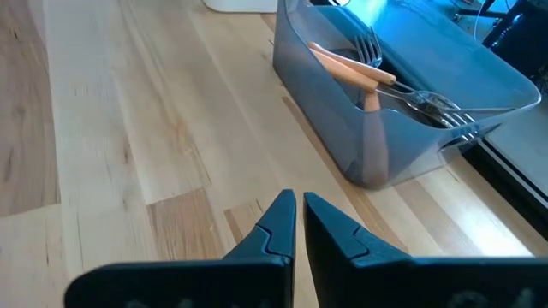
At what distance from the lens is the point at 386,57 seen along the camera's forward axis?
313mm

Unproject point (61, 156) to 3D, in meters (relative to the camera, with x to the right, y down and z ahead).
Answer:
(-0.145, 0.001, 0.183)

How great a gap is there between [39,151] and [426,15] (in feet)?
1.126

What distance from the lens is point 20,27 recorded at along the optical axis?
0.248m

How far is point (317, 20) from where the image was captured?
0.293 meters

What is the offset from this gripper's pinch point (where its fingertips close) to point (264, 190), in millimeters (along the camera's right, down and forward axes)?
(-21, 7, 92)

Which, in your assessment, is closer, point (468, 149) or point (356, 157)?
point (356, 157)

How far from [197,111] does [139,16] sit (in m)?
0.153

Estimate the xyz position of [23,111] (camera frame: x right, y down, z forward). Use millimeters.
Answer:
(-184, -31, 198)

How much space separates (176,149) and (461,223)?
0.229 m

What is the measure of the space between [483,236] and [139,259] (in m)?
0.246

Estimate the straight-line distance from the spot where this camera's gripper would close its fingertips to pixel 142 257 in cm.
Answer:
10.8

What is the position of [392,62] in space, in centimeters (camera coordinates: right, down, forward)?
(12.7, -10.3, 30.9)

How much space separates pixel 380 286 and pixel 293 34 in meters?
0.226

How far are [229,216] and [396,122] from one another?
119 millimetres

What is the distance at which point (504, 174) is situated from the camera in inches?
9.50

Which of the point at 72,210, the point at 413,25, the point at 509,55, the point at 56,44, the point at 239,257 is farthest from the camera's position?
the point at 509,55

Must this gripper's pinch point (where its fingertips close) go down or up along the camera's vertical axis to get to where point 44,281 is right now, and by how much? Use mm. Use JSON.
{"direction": "down", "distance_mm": 47}

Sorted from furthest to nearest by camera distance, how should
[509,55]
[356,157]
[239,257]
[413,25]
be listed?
1. [509,55]
2. [413,25]
3. [356,157]
4. [239,257]

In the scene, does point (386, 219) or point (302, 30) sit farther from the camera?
point (302, 30)

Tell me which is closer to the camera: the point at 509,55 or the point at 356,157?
the point at 356,157

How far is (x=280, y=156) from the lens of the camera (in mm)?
222

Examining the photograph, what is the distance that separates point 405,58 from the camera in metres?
0.302

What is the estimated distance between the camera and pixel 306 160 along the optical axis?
22.6 centimetres

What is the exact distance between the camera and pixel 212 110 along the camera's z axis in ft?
0.778

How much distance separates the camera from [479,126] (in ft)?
0.564

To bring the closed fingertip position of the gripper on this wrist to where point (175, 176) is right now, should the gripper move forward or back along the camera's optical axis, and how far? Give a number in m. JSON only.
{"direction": "forward", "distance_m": 0.083}
